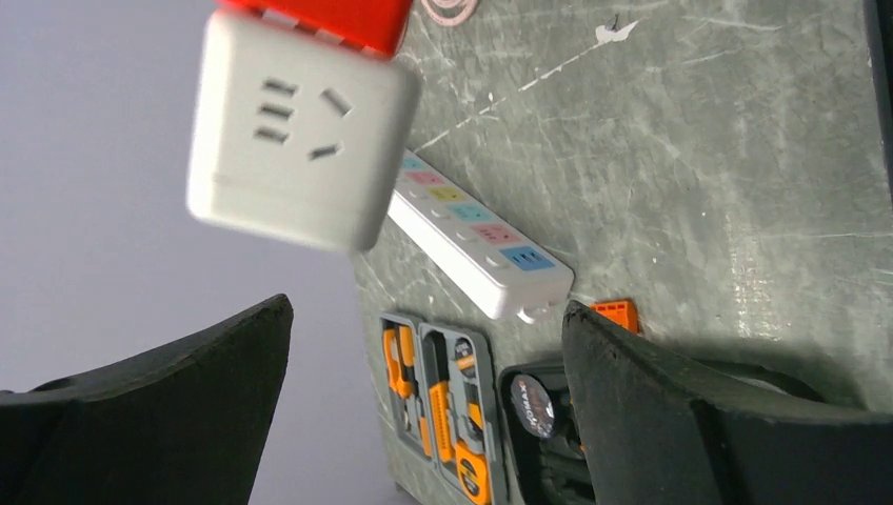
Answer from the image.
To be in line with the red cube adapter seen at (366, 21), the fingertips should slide 1.5 centimetres left.
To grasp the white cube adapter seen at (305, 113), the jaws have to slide left.
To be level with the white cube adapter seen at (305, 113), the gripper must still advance 2.6 centimetres.
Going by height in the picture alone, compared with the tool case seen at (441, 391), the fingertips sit higher.
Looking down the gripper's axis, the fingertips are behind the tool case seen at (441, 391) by 13.4 centimetres.
